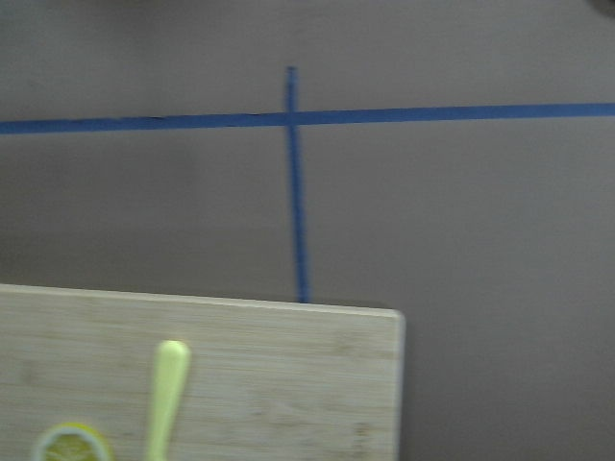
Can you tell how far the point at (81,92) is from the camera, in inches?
13.4 inches.
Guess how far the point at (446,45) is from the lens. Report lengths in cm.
33.8 centimetres.
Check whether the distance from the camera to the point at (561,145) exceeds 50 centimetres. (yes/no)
No.
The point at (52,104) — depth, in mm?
342 millimetres.
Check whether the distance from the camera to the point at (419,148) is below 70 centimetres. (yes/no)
Yes.
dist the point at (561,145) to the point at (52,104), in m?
0.392 metres.
